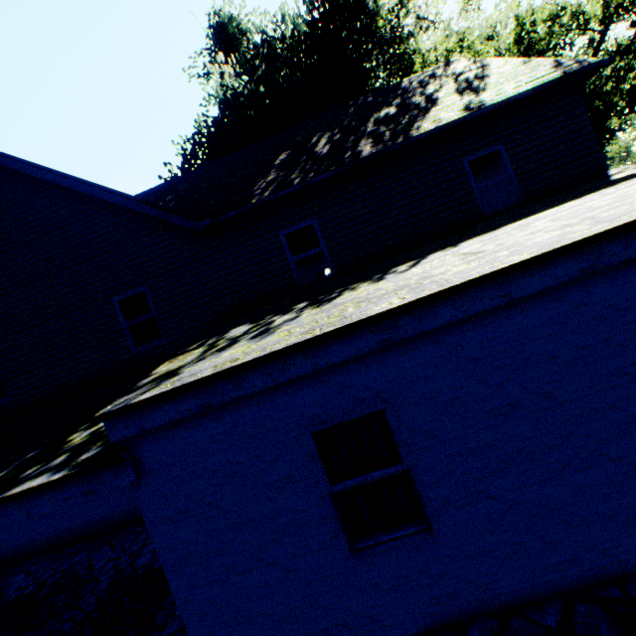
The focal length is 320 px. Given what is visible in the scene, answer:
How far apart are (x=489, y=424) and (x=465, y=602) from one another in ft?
6.44

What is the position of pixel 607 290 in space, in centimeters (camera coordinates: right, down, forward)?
(292, -28, 320)

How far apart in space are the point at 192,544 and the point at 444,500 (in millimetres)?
2882

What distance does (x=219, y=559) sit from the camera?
11.9 feet

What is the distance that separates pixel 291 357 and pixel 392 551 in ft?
7.83

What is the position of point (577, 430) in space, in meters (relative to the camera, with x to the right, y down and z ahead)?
(2.68, 1.16, 3.28)

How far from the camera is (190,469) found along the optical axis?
3615 mm

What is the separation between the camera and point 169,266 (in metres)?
8.71

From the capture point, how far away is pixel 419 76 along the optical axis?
1266cm

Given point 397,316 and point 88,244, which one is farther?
point 88,244

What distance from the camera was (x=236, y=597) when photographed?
3631mm

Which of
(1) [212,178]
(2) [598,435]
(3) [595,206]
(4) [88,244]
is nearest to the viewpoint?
(2) [598,435]

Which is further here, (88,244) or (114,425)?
(88,244)

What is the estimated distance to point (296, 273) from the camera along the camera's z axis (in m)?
8.49

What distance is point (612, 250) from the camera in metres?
3.13

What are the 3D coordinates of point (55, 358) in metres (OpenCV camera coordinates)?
(-7.50, 1.15, 9.08)

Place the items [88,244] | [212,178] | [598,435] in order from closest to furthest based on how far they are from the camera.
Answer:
[598,435] < [88,244] < [212,178]

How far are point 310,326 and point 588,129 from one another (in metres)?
9.12

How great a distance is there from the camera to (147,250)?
8742 mm

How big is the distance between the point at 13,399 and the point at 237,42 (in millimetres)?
25560

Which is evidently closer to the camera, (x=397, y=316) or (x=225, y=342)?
(x=397, y=316)

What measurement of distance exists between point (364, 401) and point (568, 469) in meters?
2.21

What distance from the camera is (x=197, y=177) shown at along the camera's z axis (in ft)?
41.3
